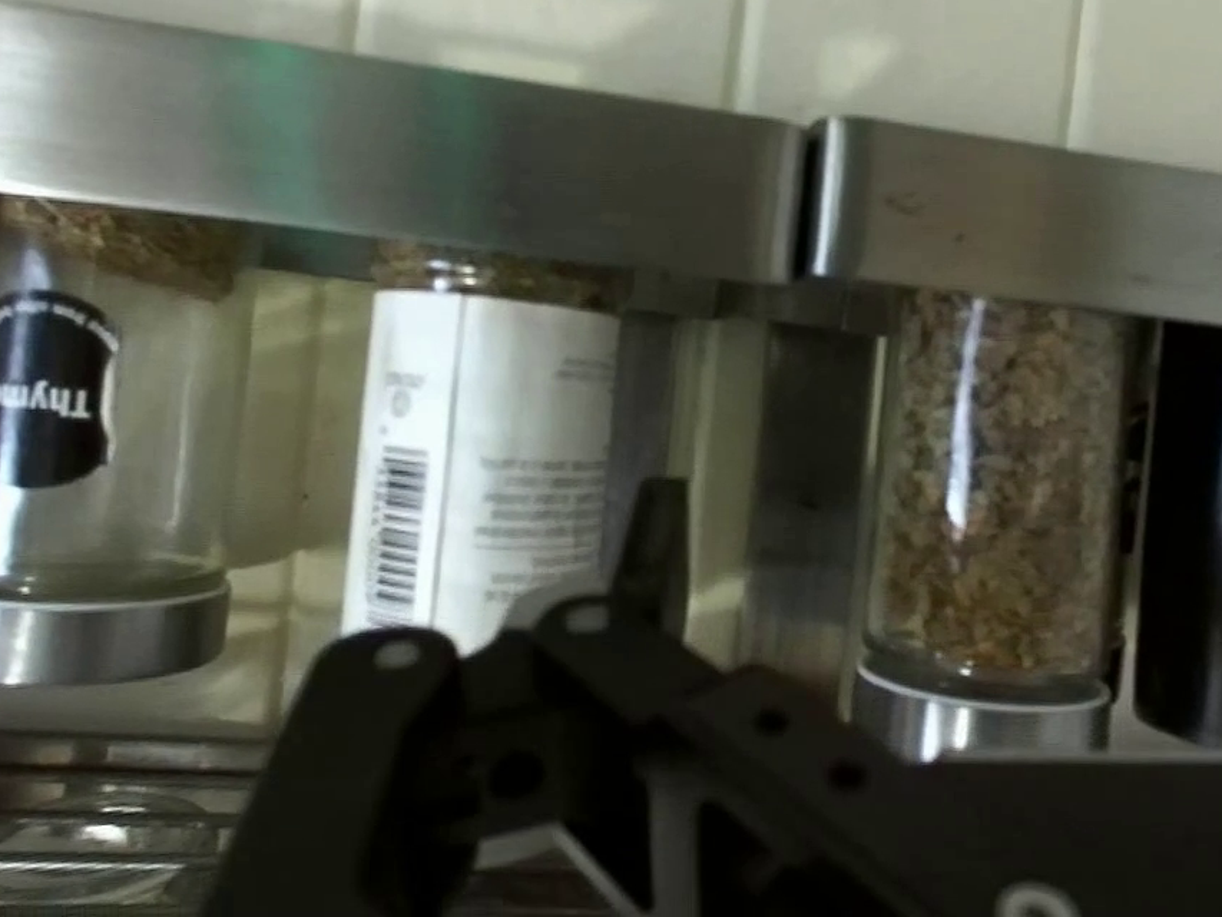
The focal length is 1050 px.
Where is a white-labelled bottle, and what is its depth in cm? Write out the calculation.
Location: (474, 442)
Endpoints: (359, 441), (607, 463)
Apparent span = √((607 - 359)² + (463 - 441)²) = 249 px
Real span ≈ 3.9 cm
Depth = focal length · real span / apparent span = 1050 · 3.9 / 249 = 16.4 cm
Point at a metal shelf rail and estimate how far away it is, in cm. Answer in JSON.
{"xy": [1221, 245], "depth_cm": 17.0}
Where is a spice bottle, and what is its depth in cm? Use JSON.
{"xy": [990, 486], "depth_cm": 16.9}
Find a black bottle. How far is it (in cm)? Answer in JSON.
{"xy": [1212, 530], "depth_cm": 20.7}
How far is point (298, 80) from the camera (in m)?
0.143
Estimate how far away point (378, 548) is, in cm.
16.3
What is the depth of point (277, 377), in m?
0.224
